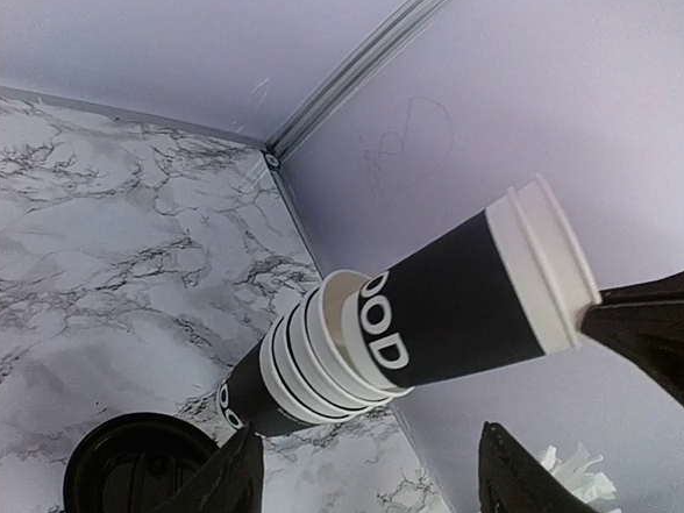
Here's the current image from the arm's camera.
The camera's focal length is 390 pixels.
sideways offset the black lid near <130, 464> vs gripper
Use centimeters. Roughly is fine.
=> left: 12 cm
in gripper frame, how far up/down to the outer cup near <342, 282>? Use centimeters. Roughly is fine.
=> down: 4 cm
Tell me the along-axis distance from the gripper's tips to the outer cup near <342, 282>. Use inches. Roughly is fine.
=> 6 in
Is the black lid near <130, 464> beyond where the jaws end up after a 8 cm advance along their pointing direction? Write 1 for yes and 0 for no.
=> 0
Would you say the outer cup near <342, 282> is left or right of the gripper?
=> left
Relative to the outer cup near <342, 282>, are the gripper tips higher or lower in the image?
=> lower
